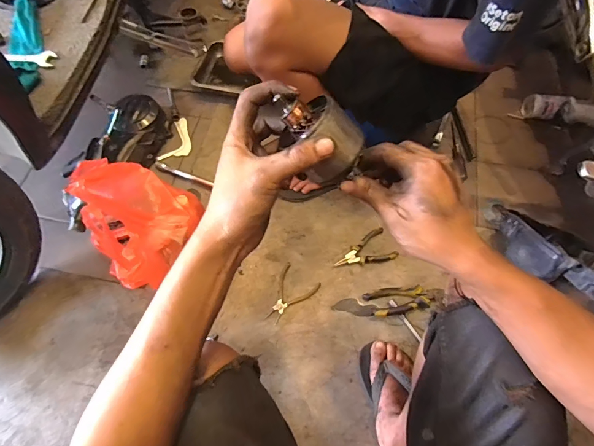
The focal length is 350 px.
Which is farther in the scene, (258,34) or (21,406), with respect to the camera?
(21,406)

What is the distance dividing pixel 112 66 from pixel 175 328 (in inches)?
46.73

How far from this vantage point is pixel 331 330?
2.582 feet

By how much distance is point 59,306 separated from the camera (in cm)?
82.2

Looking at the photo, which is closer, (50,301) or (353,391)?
(353,391)

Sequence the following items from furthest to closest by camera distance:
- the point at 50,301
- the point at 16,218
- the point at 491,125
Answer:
1. the point at 491,125
2. the point at 50,301
3. the point at 16,218

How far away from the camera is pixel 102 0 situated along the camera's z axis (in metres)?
0.77

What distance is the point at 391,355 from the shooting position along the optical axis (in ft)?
2.38

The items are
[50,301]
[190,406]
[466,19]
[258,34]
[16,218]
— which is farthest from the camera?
[50,301]

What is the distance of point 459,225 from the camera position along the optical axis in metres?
0.29

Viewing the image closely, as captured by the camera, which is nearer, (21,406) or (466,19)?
(466,19)

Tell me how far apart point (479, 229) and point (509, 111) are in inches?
16.80

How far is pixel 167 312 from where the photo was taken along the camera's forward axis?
292 millimetres

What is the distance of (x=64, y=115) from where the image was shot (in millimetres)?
750

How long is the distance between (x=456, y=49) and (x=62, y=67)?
0.79 meters

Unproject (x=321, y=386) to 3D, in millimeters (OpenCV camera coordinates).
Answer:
(51, 342, 740)

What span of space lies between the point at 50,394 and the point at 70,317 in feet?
0.54

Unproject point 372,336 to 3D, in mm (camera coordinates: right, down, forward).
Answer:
(168, 251, 781)

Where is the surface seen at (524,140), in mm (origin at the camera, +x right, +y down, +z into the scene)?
(652, -235, 1011)

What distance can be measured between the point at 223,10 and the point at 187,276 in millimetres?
1328

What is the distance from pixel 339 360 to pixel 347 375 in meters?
0.04

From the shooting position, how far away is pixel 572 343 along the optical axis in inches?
11.54

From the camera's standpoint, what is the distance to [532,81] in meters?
1.25
